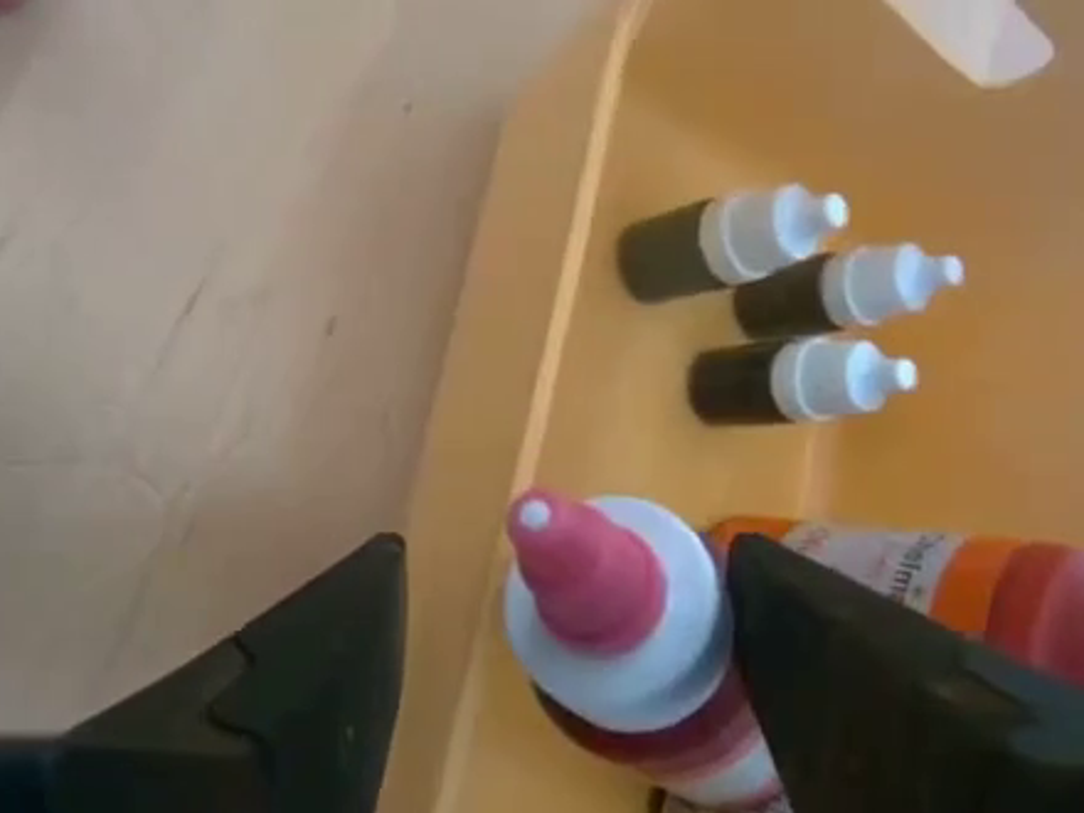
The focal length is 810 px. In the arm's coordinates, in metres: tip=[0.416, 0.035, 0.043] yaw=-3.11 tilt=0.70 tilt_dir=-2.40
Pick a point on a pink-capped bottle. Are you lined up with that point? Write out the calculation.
Pink-capped bottle: at (614, 604)
Where the gripper would land if lowered straight down: (557, 582)
Error right in the image ≈ -0.009 m, ignoring height (the point only appears right of the landing spot because of the viewpoint)
Error up in the image ≈ 0.000 m
Image right, in the arm's axes = (cos(yaw), sin(yaw)) = (cos(-3.11), sin(-3.11)) = (-1.000, -0.032)
Image up, in the arm's axes = (-sin(yaw), cos(yaw)) = (0.032, -1.000)
Move = error right × image right + error up × image up = -0.009 × (-1.000, -0.032) + 0.000 × (0.032, -1.000) = (0.009, 0.000) m
Goal = tip + move = (0.416, 0.035) + (0.009, 0.000) = (0.425, 0.035) m
Distance to move = √(0.009² + 0.000²) = 0.009 m
Lined up (within 0.02 m)? 0.009 < 0.02, so yes
